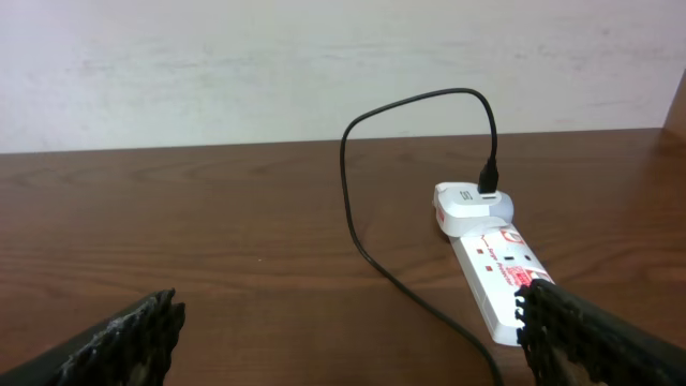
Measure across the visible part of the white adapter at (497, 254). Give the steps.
True span ~ 6.1 cm
Edge pixels: (463, 271), (524, 242)
Apparent span = sqrt((524 - 463)**2 + (271 - 242)**2) = 68 px
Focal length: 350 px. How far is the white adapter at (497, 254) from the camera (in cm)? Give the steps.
Distance from the camera = focal length * true span / apparent span = 350 * 6.1 / 68 = 31.4 cm
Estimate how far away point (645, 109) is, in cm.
57.8
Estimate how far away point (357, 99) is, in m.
0.576
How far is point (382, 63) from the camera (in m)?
0.548
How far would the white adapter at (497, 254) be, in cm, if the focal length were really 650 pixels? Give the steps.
Distance from the camera = focal length * true span / apparent span = 650 * 6.1 / 68 = 58.3 cm
